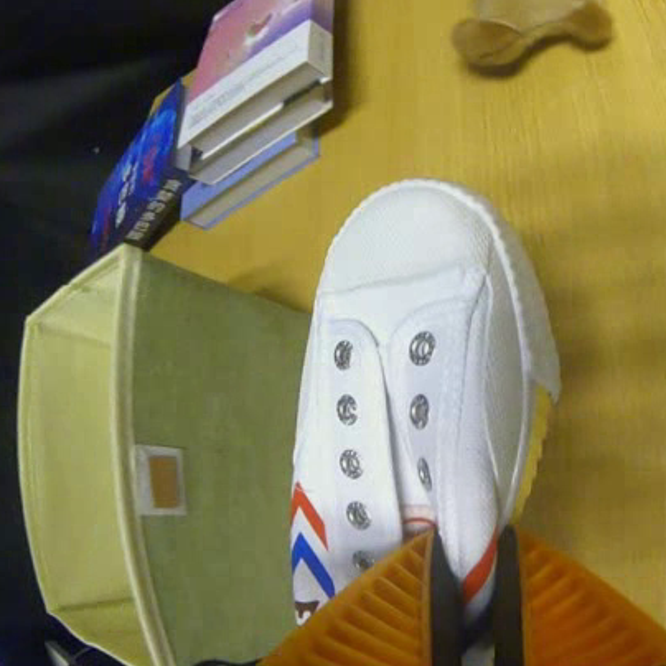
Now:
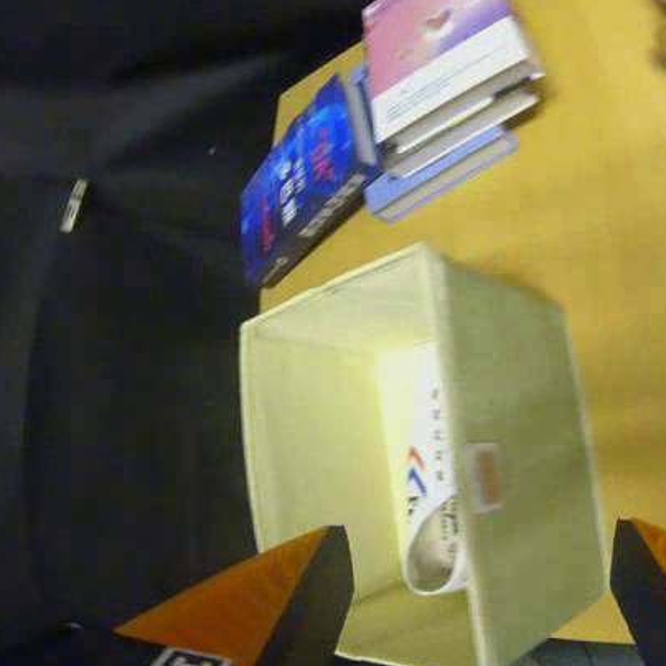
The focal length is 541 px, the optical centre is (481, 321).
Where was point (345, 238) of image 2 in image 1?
[170, 243]
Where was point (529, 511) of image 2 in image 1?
[222, 524]
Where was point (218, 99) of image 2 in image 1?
[103, 98]
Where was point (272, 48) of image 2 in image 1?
[157, 50]
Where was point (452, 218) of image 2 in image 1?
[250, 228]
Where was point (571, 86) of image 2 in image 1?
[377, 91]
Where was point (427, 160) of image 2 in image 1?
[231, 167]
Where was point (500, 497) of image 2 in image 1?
[179, 502]
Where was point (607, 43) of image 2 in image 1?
[424, 45]
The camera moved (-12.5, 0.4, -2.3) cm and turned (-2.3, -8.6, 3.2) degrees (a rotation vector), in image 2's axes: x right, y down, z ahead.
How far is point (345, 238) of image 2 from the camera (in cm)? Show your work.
Same point in image 1: (170, 243)
Lens distortion: too large to triangulate
Depth by eye ≈ 60.5 cm
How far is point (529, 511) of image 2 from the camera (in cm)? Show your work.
Same point in image 1: (222, 524)
Lens distortion: too large to triangulate
Depth by eye ≈ 29.7 cm
